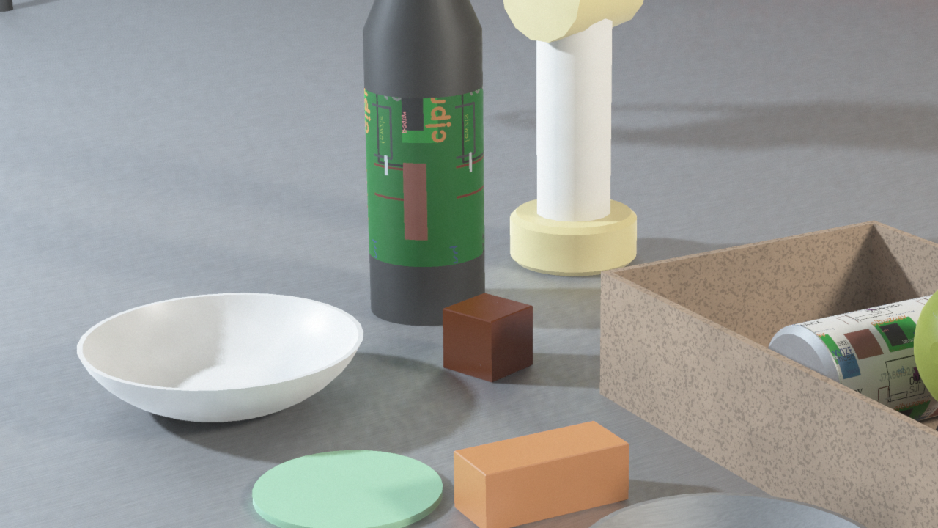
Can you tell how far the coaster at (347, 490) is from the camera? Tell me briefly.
About 982 millimeters from the camera.
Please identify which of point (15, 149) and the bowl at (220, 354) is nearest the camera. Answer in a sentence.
The bowl at (220, 354) is nearer.
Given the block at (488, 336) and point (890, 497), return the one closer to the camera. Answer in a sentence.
Point (890, 497) is nearer the lens.
